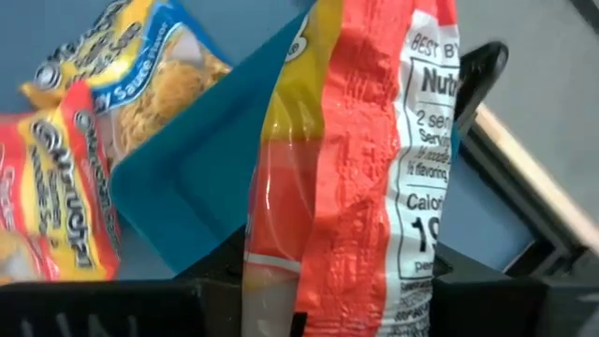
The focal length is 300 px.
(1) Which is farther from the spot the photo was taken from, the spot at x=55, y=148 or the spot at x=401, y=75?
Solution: The spot at x=55, y=148.
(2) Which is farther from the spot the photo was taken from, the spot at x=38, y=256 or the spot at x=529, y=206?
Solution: The spot at x=529, y=206.
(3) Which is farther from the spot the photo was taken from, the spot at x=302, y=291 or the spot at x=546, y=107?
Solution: The spot at x=546, y=107.
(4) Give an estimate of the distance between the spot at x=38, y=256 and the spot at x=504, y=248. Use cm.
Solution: About 35cm.
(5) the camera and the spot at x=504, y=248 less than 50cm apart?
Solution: Yes.
